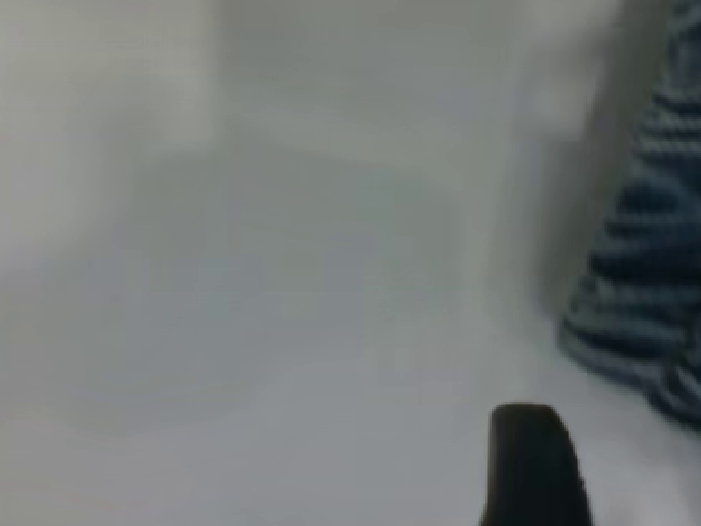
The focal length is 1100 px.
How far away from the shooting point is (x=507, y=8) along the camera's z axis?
17.2 centimetres

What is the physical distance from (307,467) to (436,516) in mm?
25

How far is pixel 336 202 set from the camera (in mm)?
177

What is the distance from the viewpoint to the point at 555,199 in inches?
7.12

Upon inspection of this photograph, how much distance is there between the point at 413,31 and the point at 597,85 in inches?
1.23

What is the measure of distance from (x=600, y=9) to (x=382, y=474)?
0.086 m

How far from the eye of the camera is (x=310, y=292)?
18.1cm

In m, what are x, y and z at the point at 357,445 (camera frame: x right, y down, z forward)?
(0.001, 0.031, 0.189)

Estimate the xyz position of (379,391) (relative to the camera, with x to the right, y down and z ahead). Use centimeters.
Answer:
(0.5, 2.2, 18.7)

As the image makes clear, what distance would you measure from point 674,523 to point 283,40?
0.112m

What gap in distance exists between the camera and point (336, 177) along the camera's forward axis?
0.176 meters

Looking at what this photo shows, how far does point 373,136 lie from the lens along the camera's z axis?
17.5 cm

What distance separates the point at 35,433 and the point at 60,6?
69 millimetres

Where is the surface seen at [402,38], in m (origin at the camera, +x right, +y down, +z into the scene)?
(0.008, -0.035, 0.171)

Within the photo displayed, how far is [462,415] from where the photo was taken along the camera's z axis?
7.51 inches

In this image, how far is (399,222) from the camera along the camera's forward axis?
17.9 cm

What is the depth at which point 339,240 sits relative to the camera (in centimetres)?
17.9
